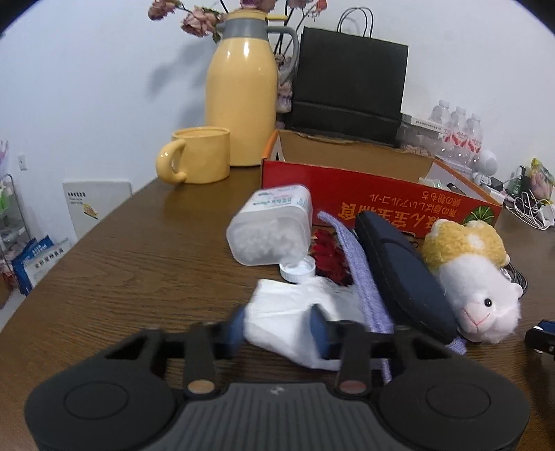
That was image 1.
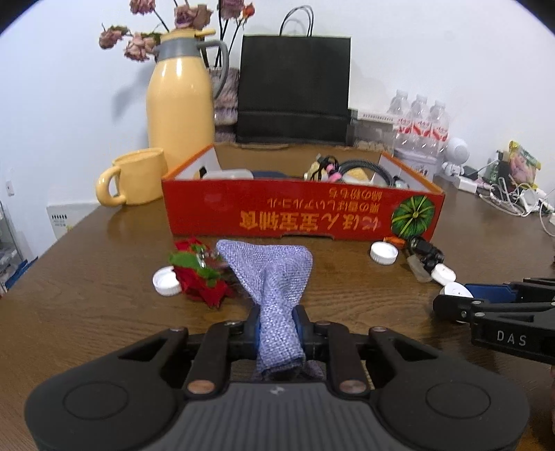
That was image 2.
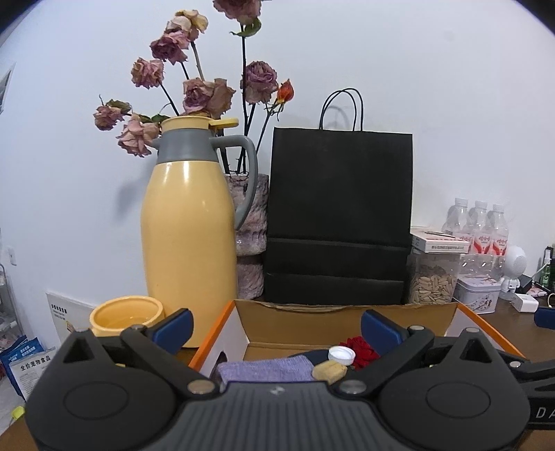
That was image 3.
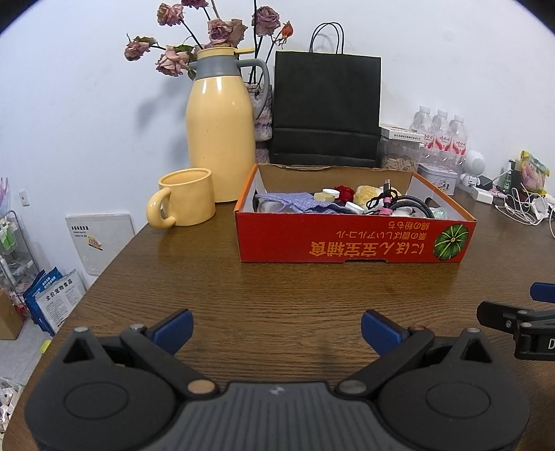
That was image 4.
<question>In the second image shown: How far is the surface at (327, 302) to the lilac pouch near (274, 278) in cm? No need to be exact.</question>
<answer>7 cm</answer>
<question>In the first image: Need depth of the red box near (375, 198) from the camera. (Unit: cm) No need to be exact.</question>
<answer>26 cm</answer>
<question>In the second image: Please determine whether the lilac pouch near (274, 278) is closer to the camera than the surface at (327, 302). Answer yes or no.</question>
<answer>yes</answer>
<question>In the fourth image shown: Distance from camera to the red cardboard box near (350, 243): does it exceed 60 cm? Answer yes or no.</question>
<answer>no</answer>
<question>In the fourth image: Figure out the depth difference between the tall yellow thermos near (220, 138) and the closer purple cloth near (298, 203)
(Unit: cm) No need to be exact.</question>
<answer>13 cm</answer>
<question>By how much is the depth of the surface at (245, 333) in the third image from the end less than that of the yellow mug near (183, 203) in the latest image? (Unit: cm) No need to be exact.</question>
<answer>29 cm</answer>
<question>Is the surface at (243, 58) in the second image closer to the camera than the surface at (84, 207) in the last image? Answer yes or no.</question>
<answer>yes</answer>
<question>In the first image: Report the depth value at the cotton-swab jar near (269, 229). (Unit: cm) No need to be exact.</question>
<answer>20 cm</answer>
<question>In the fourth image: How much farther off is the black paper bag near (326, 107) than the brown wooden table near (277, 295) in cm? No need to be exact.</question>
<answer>25 cm</answer>
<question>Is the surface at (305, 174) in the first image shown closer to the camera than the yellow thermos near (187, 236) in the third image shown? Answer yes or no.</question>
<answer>yes</answer>
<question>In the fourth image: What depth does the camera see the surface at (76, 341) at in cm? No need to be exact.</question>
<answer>7 cm</answer>
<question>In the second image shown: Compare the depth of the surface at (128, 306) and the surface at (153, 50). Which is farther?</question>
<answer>the surface at (153, 50)</answer>
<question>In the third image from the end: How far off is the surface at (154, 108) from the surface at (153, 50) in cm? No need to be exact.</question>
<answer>14 cm</answer>
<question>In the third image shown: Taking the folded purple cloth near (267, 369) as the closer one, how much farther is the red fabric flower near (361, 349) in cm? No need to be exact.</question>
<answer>5 cm</answer>
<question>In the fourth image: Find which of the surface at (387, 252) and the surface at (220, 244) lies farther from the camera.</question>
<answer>the surface at (220, 244)</answer>
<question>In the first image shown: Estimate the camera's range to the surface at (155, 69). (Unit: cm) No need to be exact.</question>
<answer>57 cm</answer>
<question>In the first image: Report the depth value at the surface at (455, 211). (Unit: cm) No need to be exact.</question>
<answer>26 cm</answer>
